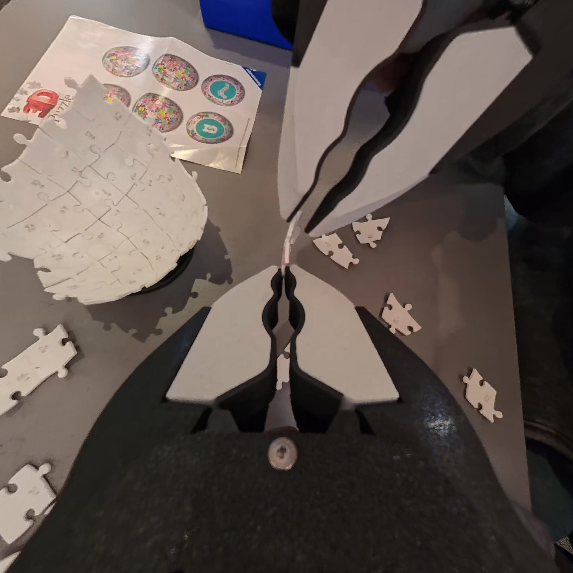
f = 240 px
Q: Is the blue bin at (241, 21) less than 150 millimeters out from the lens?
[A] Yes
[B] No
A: B
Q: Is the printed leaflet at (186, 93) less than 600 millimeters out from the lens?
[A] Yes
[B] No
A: A
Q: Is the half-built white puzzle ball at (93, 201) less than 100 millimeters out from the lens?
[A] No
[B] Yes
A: A
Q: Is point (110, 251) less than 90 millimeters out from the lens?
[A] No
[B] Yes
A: A
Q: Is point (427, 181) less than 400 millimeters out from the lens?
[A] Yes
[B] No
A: A
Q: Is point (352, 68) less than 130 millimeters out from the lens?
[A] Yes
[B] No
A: A
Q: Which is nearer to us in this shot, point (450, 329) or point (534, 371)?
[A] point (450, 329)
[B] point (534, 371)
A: A
